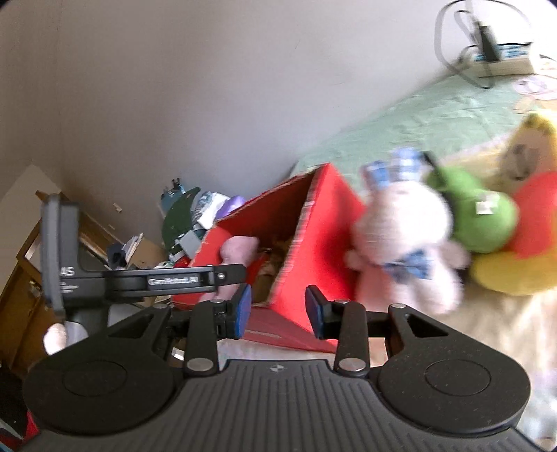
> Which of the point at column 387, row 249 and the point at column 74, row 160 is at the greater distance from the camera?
the point at column 74, row 160
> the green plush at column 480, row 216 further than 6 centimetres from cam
yep
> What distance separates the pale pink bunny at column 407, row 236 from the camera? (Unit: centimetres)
about 16.9 centimetres
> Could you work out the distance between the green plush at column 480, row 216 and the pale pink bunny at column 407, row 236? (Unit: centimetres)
about 6.3 centimetres
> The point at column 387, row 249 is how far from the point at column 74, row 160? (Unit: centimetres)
about 199.8 centimetres
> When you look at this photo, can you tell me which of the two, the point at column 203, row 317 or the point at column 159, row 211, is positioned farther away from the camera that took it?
the point at column 159, row 211
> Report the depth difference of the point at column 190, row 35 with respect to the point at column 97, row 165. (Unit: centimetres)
about -74.7 centimetres
